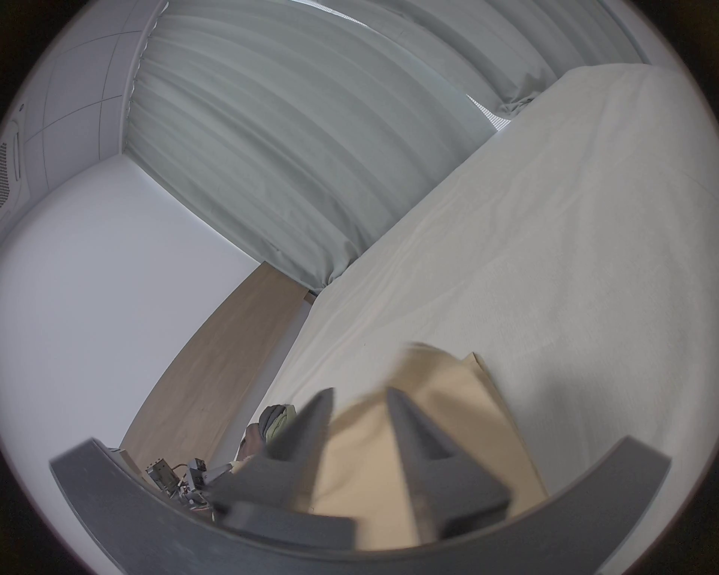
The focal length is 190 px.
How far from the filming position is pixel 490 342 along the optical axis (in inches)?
7.16

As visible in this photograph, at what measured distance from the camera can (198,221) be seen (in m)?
1.166

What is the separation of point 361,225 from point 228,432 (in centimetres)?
123.5

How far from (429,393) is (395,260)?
18.99 inches

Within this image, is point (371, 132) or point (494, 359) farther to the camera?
point (371, 132)

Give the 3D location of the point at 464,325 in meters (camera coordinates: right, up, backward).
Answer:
(0.136, -0.048, -0.228)

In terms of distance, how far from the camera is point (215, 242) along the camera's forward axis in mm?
1192

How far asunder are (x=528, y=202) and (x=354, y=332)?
467 millimetres

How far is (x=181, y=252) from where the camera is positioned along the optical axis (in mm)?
995

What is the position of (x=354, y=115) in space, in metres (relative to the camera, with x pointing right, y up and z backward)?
(-0.020, 0.749, -0.667)

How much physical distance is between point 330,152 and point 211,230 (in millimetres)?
1073

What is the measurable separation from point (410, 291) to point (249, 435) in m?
0.612

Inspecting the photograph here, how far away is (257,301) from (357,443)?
1.133m

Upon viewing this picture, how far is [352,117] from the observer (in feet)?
2.212

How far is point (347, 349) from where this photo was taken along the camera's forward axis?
1.541 feet

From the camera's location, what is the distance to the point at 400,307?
39.2 centimetres

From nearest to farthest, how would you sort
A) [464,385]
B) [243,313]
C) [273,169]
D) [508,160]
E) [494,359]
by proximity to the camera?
[464,385], [494,359], [508,160], [273,169], [243,313]

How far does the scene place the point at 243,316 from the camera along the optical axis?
40.38 inches

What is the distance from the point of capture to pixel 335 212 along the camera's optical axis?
1011mm

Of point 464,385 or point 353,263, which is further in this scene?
point 353,263

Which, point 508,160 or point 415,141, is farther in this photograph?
point 415,141

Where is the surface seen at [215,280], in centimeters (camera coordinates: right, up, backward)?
(-91.3, 4.5, -106.7)

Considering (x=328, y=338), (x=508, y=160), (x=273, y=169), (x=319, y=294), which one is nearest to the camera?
(x=508, y=160)
